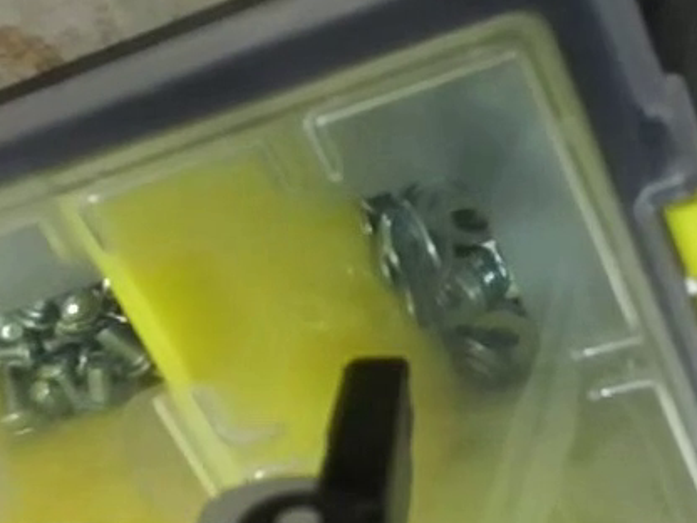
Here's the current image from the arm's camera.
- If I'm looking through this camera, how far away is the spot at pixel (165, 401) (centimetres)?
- Maybe 20.9 cm.
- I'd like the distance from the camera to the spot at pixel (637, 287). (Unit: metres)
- It's 0.169 m away.
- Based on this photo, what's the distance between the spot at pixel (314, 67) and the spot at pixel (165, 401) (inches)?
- About 2.7 in, straight-line.
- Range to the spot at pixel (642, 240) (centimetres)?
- The camera is 16.5 cm from the spot at pixel (642, 240).
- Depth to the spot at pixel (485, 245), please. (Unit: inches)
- Estimated at 7.0 in.
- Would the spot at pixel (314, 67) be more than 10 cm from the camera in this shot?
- Yes
